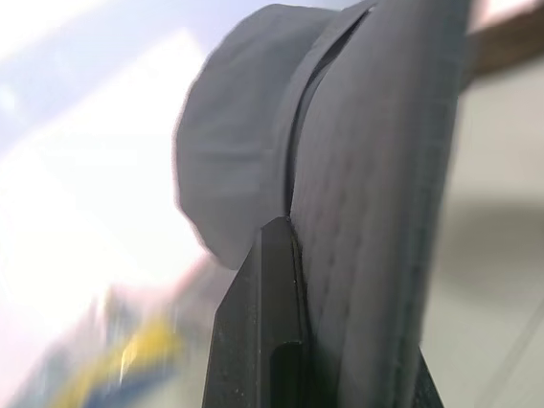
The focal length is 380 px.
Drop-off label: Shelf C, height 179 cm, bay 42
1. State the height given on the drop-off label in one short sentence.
The label gives a height of 179 cm.
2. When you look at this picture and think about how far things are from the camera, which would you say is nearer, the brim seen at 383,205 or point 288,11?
the brim seen at 383,205
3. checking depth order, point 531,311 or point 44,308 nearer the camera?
point 531,311
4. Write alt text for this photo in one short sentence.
A close-up of a grey hat with a stitched brim at a black gripper, against a bright, blurry background.
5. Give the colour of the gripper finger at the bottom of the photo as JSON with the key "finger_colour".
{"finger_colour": "black"}
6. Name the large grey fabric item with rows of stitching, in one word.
Hat
